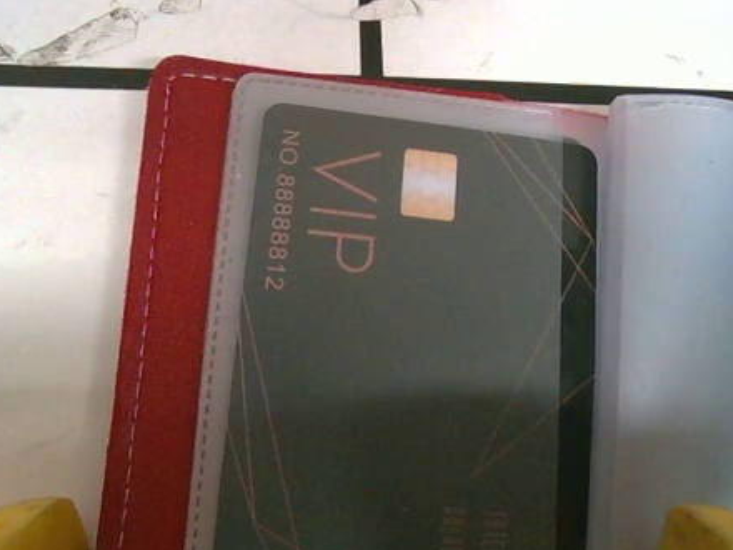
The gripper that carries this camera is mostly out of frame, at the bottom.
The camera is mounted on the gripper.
Please report the left/right offset of the black credit card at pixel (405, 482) from the gripper. I need it in millimeters. No need to be exact. Tell me briefly. Answer: 5 mm to the right.
